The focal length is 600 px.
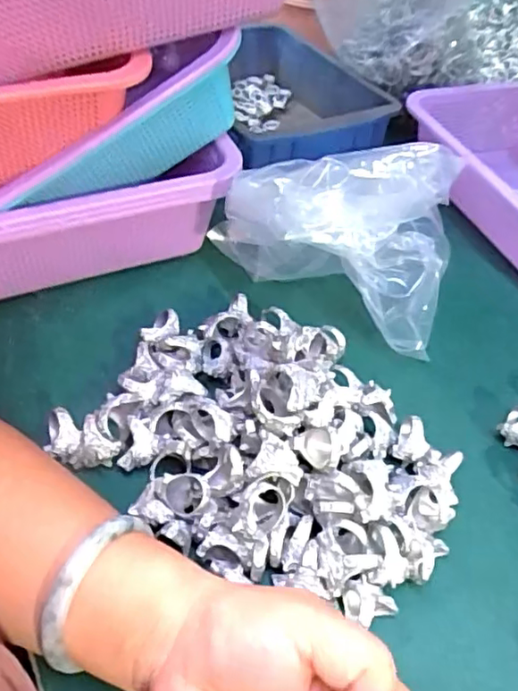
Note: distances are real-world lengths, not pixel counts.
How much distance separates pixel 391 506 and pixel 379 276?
6.22 inches

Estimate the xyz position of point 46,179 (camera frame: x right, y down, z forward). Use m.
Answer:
(-0.140, -0.110, 0.399)

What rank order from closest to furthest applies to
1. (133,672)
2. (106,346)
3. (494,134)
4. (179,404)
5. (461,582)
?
(133,672) < (461,582) < (179,404) < (106,346) < (494,134)

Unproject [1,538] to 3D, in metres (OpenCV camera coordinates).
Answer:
(-0.113, 0.085, 0.267)

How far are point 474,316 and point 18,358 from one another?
35.1 cm

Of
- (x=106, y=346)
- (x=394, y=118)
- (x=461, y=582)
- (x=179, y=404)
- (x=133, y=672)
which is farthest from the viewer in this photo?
(x=394, y=118)

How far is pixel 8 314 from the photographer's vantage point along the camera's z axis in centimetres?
44.8

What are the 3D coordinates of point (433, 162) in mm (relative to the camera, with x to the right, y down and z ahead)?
(130, -136, 436)

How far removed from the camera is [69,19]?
335mm

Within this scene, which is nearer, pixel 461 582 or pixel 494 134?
pixel 461 582

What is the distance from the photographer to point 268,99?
703 mm

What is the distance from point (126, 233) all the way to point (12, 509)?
8.81 inches

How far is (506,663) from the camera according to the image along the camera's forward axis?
296 mm

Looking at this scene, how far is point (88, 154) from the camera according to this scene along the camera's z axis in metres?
0.40

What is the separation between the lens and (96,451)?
35.5cm

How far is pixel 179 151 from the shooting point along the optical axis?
1.468ft

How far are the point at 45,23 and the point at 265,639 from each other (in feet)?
1.08

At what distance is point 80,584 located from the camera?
0.25 metres

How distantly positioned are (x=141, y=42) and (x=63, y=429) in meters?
0.24

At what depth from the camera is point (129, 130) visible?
40.4 centimetres

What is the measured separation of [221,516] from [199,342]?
13.1 cm

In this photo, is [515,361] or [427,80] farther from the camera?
[427,80]

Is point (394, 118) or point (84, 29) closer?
point (84, 29)
